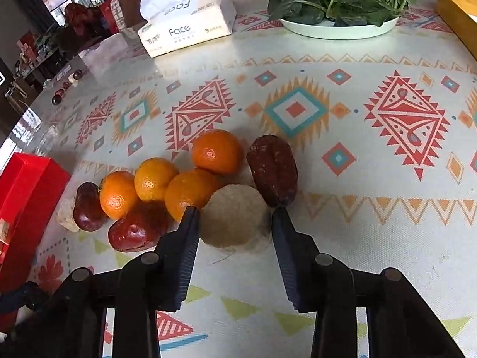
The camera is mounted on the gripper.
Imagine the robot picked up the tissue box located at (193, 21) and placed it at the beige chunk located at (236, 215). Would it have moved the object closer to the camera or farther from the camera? closer
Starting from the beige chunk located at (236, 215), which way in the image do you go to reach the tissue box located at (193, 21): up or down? up
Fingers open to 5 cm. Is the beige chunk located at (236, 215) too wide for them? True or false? False
